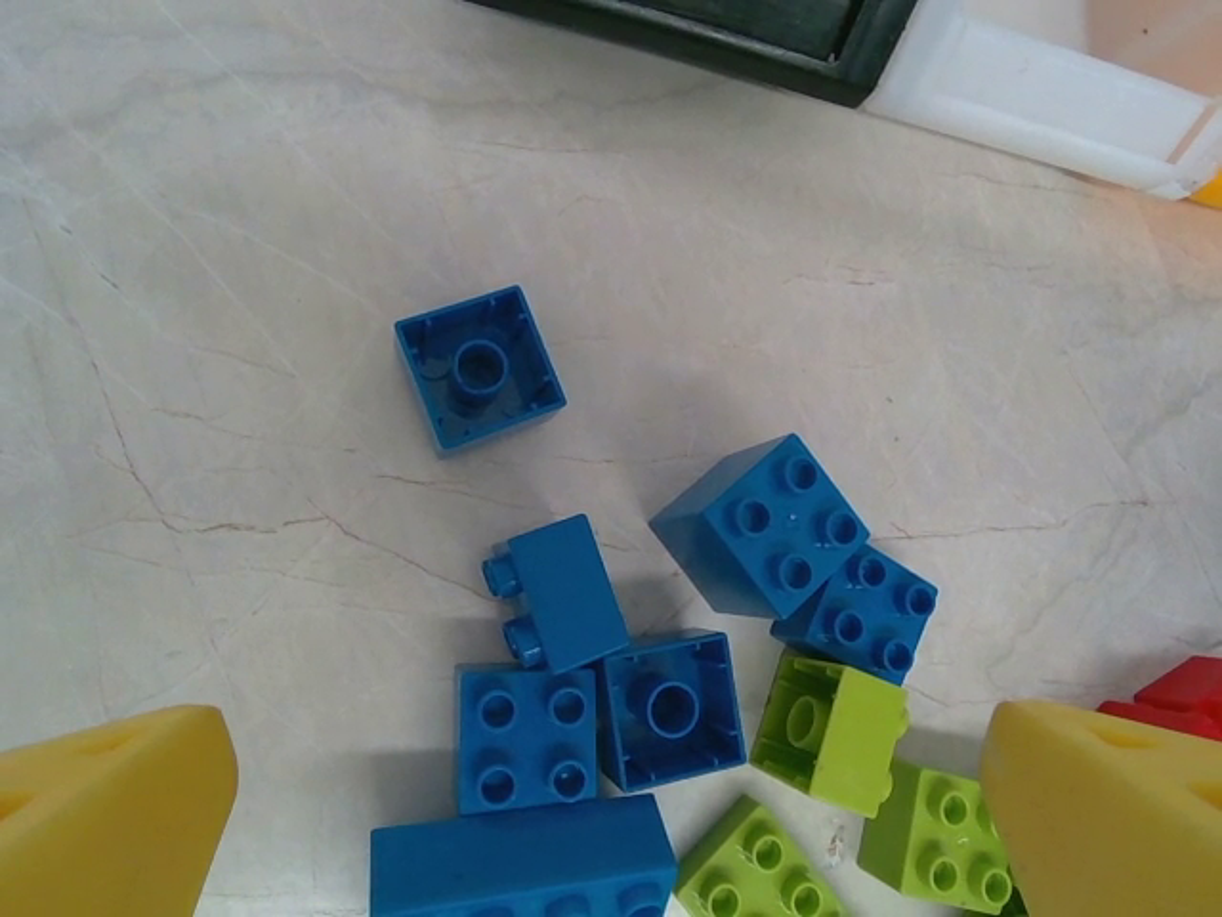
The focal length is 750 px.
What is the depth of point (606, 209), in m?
0.22
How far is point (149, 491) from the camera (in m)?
0.17
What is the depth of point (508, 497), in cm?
19.6
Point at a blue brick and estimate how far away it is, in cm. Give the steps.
Location: (518, 736)
Edge pixels: (457, 740), (596, 740)
Span in the image = 596 - 457 = 139 px
True span ≈ 3.2 cm
Distance from the camera = focal length · true span / span in the image = 750 · 3.2 / 139 = 17.3 cm
